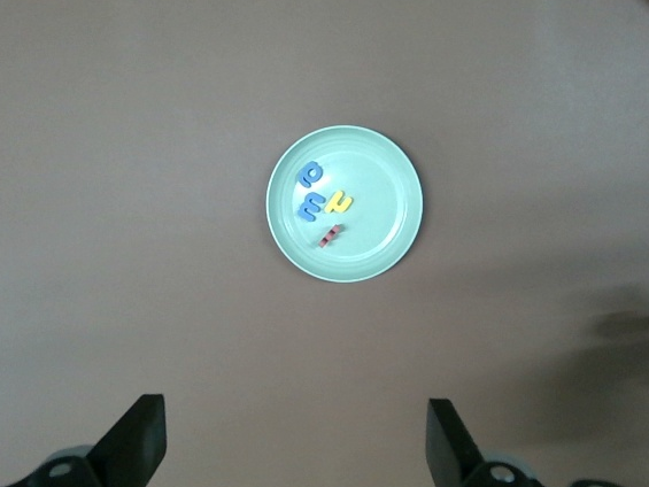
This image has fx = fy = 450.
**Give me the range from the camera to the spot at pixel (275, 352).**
0.629 m

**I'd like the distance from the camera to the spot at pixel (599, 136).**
0.547 m

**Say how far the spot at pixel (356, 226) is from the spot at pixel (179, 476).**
0.470 m

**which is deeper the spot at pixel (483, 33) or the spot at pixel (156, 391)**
The spot at pixel (156, 391)

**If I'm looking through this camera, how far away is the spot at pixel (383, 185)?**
0.579 m

